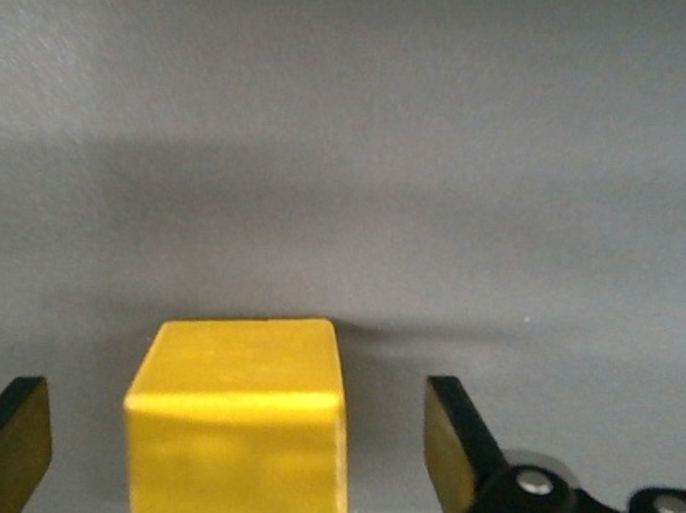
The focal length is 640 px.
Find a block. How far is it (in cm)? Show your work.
Position in the image: (237, 437)
Edge pixels: (127, 445), (347, 442)
Size in pixels = sqrt((347 - 127)**2 + (445 - 442)**2) = 220 px
Physical size ~ 4.7 cm
Distance from the camera = focal length * physical size / size in pixels = 640 * 4.7 / 220 = 13.7 cm
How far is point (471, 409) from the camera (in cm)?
13.2
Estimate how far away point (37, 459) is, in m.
0.145
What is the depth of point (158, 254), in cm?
18.4
